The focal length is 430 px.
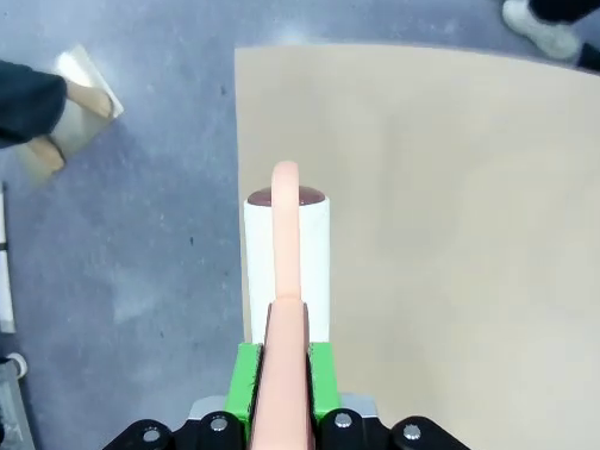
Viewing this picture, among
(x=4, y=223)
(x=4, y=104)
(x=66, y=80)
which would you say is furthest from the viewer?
(x=4, y=223)

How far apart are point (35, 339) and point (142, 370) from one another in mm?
394

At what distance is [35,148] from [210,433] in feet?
4.429

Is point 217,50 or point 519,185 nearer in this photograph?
point 519,185

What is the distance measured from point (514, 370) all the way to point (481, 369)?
40 mm

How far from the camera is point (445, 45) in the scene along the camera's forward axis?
1217mm

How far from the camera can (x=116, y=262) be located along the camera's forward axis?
1207 mm

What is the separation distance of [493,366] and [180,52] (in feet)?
3.860

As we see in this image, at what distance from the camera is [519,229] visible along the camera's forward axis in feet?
1.213

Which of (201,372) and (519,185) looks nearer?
(519,185)

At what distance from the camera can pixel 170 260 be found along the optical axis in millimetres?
1214

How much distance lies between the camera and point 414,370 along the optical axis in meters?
0.372

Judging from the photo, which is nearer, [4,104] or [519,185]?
[519,185]

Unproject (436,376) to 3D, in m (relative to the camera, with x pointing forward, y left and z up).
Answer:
(0.373, -0.129, -0.139)

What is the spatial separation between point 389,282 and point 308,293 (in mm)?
181

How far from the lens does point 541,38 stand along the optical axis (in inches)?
46.11

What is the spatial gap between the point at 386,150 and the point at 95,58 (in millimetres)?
1174

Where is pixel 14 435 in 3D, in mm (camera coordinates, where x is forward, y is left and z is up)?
(1079, 936, -679)

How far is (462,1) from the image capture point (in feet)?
3.972

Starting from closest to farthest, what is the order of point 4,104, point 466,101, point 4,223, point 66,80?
point 466,101 → point 4,104 → point 66,80 → point 4,223

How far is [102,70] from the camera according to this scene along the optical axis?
3.880ft

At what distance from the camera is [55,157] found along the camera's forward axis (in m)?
1.166

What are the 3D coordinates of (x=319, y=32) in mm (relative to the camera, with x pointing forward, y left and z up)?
(1203, -63, 573)
